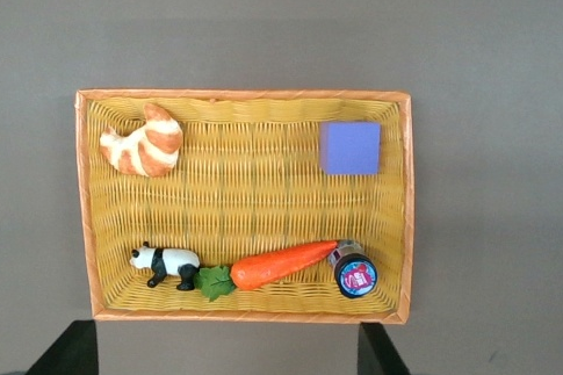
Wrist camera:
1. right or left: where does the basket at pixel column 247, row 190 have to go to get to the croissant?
Left.
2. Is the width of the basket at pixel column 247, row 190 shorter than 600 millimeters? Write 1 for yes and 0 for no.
1
